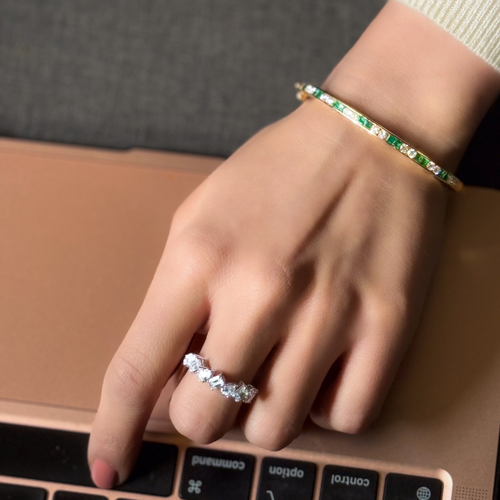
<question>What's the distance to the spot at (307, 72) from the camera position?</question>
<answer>27.9 cm</answer>
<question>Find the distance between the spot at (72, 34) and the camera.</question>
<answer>28.1 cm</answer>
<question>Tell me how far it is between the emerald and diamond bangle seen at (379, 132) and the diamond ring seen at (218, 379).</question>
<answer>8.7 cm</answer>
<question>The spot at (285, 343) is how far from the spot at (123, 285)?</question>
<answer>5.6 cm</answer>
